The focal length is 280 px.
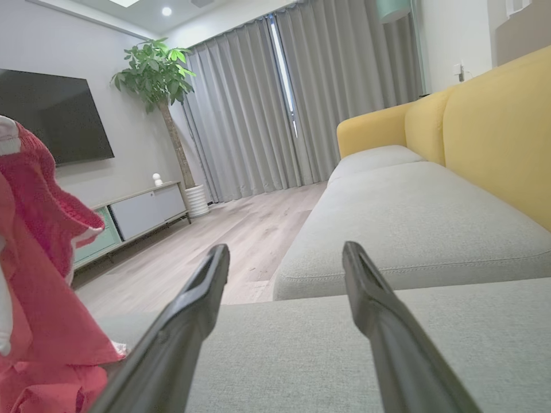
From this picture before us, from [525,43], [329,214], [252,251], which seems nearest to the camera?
[329,214]

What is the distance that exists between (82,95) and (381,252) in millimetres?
2942

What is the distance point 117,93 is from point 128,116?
0.765ft

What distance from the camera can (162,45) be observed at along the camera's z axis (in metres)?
3.155

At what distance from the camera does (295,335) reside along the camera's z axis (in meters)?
0.332

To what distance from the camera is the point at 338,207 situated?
905 millimetres

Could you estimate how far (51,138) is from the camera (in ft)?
7.279

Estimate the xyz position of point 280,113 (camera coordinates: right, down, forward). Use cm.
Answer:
(6.5, -116.5, 368.4)

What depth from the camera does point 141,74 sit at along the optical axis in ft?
9.980

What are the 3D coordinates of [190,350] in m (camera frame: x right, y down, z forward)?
(-0.022, 0.038, 0.072)

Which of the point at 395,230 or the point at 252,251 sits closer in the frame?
the point at 395,230

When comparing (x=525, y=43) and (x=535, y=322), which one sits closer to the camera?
(x=535, y=322)

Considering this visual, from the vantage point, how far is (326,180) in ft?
11.971

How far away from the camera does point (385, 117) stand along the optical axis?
252.5 centimetres

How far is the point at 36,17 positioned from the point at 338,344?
11.173 ft

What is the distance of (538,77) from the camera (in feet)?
1.903

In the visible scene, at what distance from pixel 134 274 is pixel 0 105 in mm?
1454

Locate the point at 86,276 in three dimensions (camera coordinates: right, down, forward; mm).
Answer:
(-1503, 555, 2225)

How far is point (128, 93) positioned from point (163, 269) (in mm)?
2195

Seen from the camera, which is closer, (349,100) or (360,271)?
(360,271)

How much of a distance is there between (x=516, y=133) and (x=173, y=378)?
0.874 meters

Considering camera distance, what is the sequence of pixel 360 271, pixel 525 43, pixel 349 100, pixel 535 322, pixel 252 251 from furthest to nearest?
pixel 349 100
pixel 252 251
pixel 525 43
pixel 535 322
pixel 360 271

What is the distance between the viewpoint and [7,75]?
79.38 inches
